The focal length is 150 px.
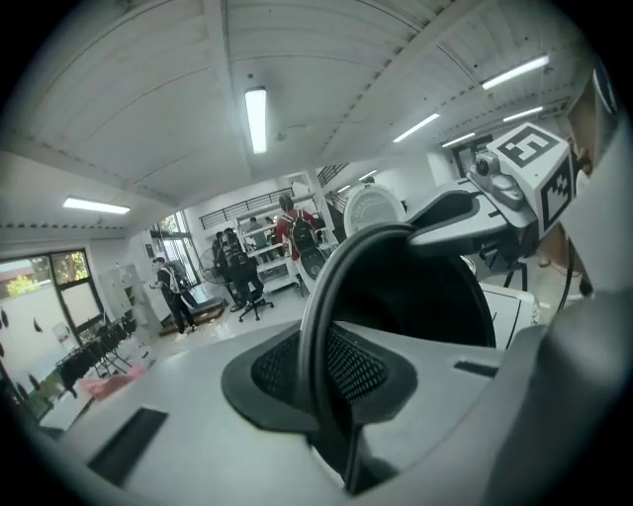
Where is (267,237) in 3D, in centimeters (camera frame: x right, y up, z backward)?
(-131.4, 31.9, -394.9)

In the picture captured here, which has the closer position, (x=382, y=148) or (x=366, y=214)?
(x=366, y=214)

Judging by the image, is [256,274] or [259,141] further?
[256,274]

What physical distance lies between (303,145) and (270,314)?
3.476m

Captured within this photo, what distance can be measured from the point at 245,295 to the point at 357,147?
448.7 centimetres

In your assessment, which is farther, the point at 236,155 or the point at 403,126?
the point at 403,126

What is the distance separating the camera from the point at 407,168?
455.9 centimetres

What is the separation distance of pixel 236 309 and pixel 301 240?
2236mm

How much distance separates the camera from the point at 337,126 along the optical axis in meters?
2.463

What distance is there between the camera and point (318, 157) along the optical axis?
3696mm

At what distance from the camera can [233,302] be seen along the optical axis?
10.856 ft

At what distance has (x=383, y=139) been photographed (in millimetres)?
3372

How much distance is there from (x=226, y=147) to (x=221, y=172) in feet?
2.652

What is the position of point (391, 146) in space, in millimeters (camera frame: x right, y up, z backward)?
(2368, 3233, -3854)

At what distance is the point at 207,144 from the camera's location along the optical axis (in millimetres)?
1657

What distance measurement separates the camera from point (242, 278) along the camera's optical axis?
87.34 inches

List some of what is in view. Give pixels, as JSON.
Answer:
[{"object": "inner pot", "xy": [416, 295]}]

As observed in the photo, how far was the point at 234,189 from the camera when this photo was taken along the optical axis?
3.238 m
